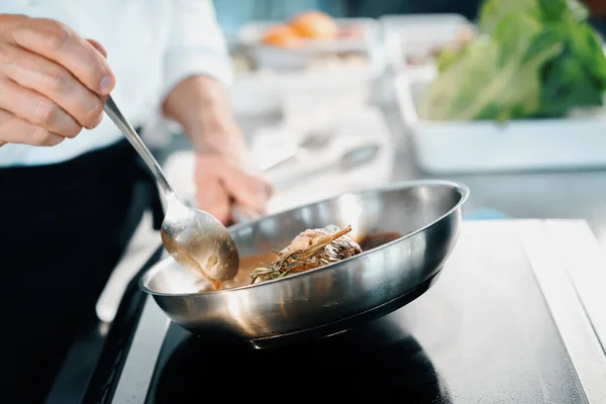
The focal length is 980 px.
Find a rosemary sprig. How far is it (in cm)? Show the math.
Position in the image: (296, 259)
Opposite edges: (253, 280), (350, 230)
Size in pixels = √((350 − 253)² + (280 − 230)²) = 109 px
Actual size ≈ 8.7 cm
Distance = focal length × actual size / size in pixels = 980 × 8.7 / 109 = 78.2 cm
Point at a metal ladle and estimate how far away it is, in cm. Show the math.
Position in the image: (185, 220)
Opposite edges: (106, 103), (225, 279)
Size in pixels = √((225 − 106)² + (279 − 103)²) = 212 px
Actual size ≈ 18.5 cm
Distance = focal length × actual size / size in pixels = 980 × 18.5 / 212 = 85.5 cm
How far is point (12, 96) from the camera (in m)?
0.788
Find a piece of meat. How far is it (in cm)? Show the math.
Position in the image: (309, 253)
Opposite edges: (250, 276), (348, 237)
Size in pixels = √((348 − 250)² + (276 − 237)²) = 105 px
Actual size ≈ 8.4 cm
Distance = focal length × actual size / size in pixels = 980 × 8.4 / 105 = 78.4 cm
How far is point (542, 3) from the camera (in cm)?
122.4
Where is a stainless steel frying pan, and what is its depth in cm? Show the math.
Position in the image: (325, 284)
Opposite edges: (171, 317), (459, 220)
Size in pixels = √((459 − 171)² + (317 − 220)²) = 304 px
Actual size ≈ 23.2 cm
Distance = focal length × actual size / size in pixels = 980 × 23.2 / 304 = 74.8 cm
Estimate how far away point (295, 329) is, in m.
0.738
